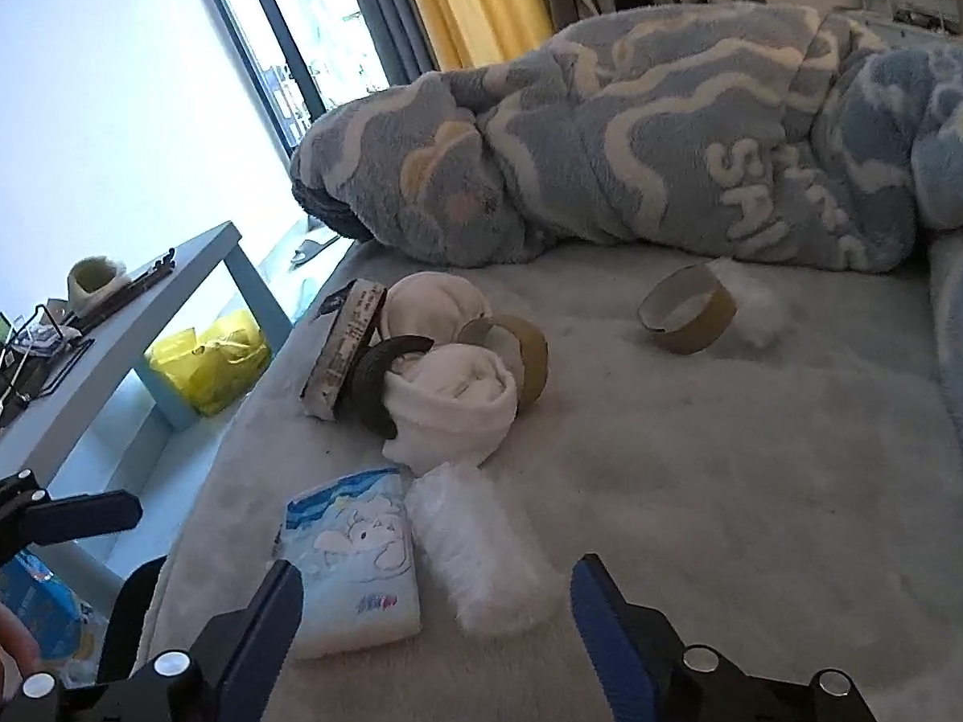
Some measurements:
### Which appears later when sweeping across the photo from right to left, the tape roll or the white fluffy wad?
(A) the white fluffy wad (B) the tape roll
(A)

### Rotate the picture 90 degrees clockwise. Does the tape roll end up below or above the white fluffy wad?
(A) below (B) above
(A)

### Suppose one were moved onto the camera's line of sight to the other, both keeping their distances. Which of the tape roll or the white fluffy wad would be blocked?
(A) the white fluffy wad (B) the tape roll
(B)

